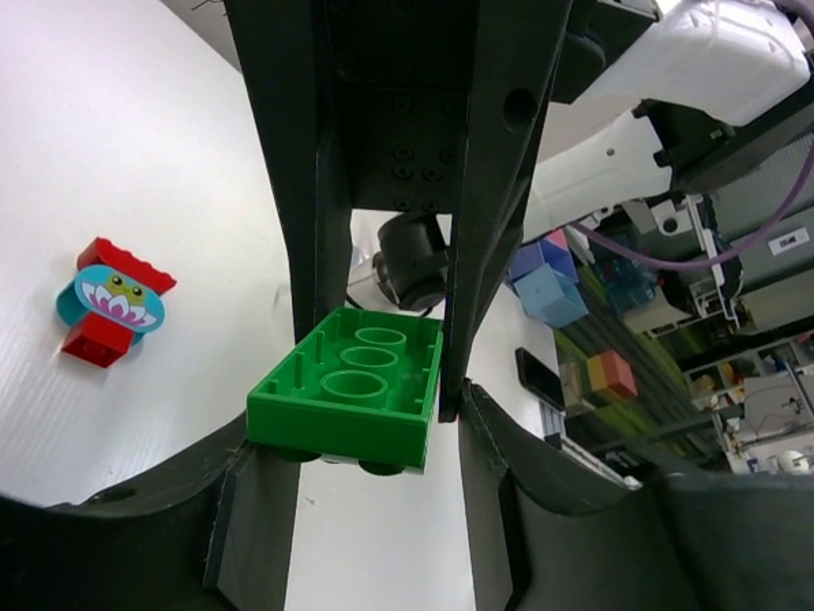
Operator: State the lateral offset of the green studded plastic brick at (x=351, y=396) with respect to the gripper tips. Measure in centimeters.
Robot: 0.3 to the left
